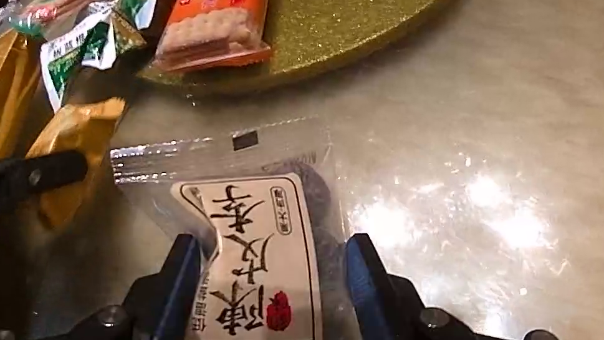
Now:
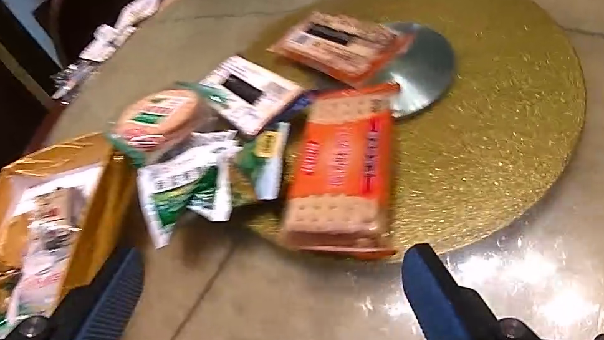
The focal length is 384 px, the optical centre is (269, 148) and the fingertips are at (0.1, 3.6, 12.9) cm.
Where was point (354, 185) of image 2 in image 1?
[225, 0]
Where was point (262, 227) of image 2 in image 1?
[150, 71]
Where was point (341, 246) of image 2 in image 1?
[214, 56]
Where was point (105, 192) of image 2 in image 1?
[10, 75]
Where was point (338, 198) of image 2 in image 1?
[210, 13]
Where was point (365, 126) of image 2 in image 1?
out of view
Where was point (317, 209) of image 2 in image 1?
[190, 27]
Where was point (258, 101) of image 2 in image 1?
out of view
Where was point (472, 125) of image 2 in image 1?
out of view
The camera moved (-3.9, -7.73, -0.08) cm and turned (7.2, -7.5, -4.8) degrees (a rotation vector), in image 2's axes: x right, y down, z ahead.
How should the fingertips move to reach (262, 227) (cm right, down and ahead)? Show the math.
In image 1: (150, 71)
Lens distortion: small
Corrected for the turn = (150, 71) rotated by (-7.2, 7.5, 4.8) degrees = (209, 115)
Disparity in y = 115 - 227 = -112 px
Pixels from centre = 115 - 148 = -33 px
Depth = (focal length * move down - pixels from centre * move ahead) / disparity = (384 * (-7.73) - (-33) * (-0.08)) / (-112) = (-2968.32 - 2.64) / (-112) = -2970.96 / (-112) = 26.5 cm
Right of the camera = (x - centre x) * depth / focal length = (262 - 269) * 26.5 / 384 = -0.5 cm
Down from the camera = (y - centre y) * depth / focal length = (227 - 148) * 26.5 / 384 = 5.5 cm
From the fingertips = (right, down, depth) - fingertips = (-0.5, 5.5, 26.5) - (0.1, 3.6, 12.9) = (-0.6, 1.9, 13.6) cm
Between the fingers? no
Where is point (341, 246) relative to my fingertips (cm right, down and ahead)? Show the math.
In image 1: (214, 56)
Lens distortion: small
Corrected for the turn = (214, 56) rotated by (-7.2, 7.5, 4.8) degrees = (271, 104)
Disparity in y = 104 - 246 = -142 px
Pixels from centre = 104 - 148 = -44 px
Depth = (focal length * move down - pixels from centre * move ahead) / disparity = (384 * (-7.73) - (-44) * (-0.08)) / (-142) = (-2968.32 - 3.52) / (-142) = -2971.84 / (-142) = 20.9 cm
Right of the camera: about 4.0 cm
Down from the camera: about 5.5 cm
From the fingertips = (right, down, depth) - fingertips = (4.0, 5.5, 20.9) - (0.1, 3.6, 12.9) = (3.9, 1.9, 8.0) cm
Between the fingers? no
